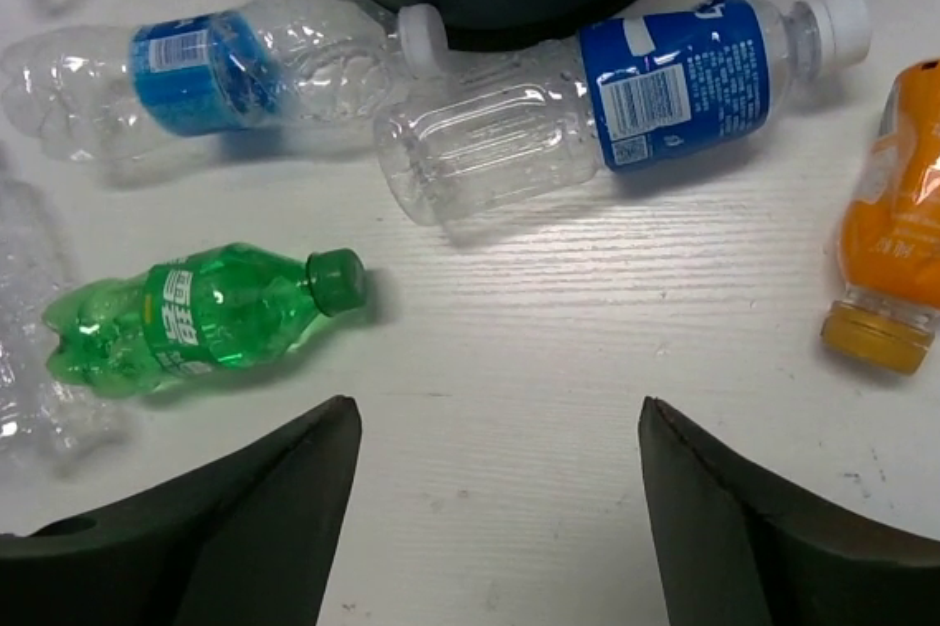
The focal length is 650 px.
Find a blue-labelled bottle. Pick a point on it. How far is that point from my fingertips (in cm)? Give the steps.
Where the fingertips would meet: at (498, 412), depth ≈ 14.9 cm
Blue-labelled bottle: at (636, 91), depth ≈ 25.6 cm
Forward = object depth - fingertip depth = 25.6 - 14.9 = 10.7 cm
Right of the fingertips ≈ 5.0 cm
Down from the fingertips ≈ -11.5 cm
Straight-line distance = sqrt(forward^2 + right^2 + down^2) = sqrt(10.7^2 + 5.0^2 + (-11.5)^2) = 16.5 cm
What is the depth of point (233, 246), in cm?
31.4
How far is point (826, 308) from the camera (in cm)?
29.3
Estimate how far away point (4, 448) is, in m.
0.39
